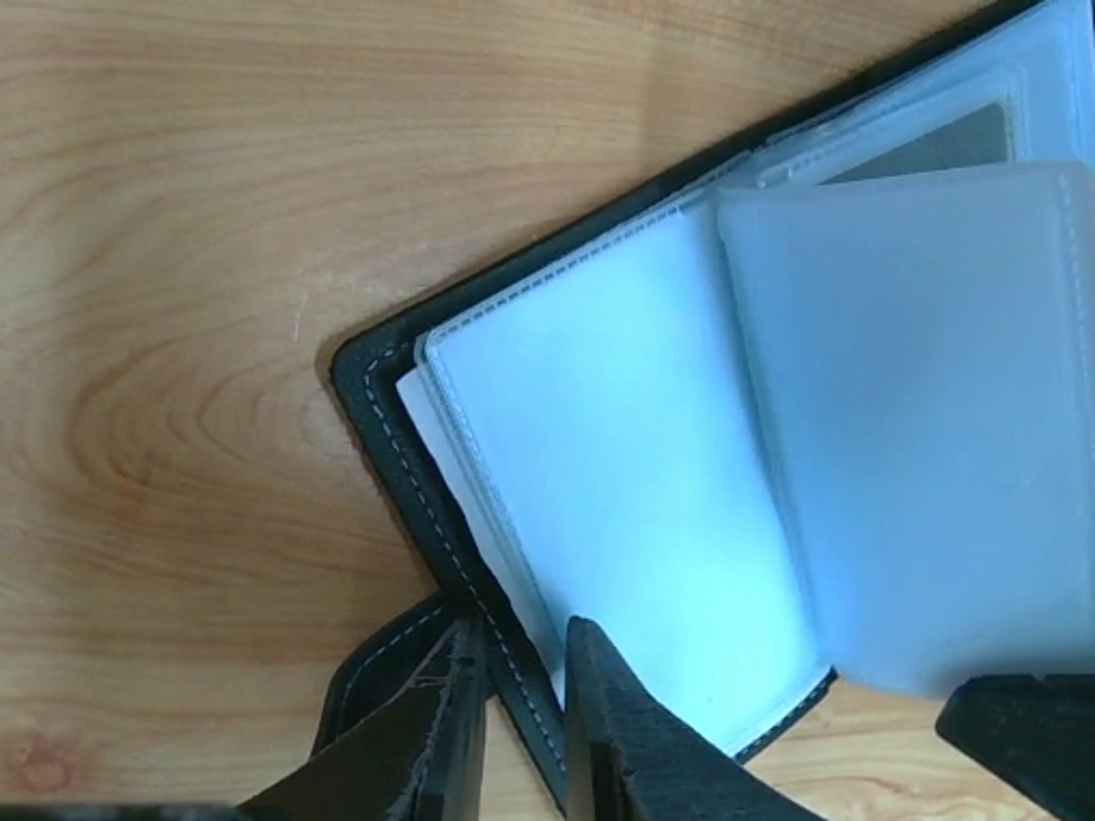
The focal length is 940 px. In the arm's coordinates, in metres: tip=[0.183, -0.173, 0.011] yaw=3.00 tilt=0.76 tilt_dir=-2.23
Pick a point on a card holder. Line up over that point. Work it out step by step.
Card holder: at (798, 145)
Where the gripper would land: (523, 635)
Error right in the image ≈ 0.047 m
Error up in the image ≈ 0.076 m
Image right, in the arm's axes = (cos(yaw), sin(yaw)) = (cos(3.00), sin(3.00)) = (-0.990, 0.141)
Image up, in the arm's axes = (-sin(yaw), cos(yaw)) = (-0.141, -0.990)
Move = error right × image right + error up × image up = 0.047 × (-0.990, 0.141) + 0.076 × (-0.141, -0.990) = (-0.057, -0.069) m
Target = tip + move = (0.183, -0.173) + (-0.057, -0.069) = (0.126, -0.242) m
Distance to move = √((-0.057)² + (-0.069)²) = 0.089 m
Lined up already (within 0.02 m)? 0.089 ≥ 0.02, so no
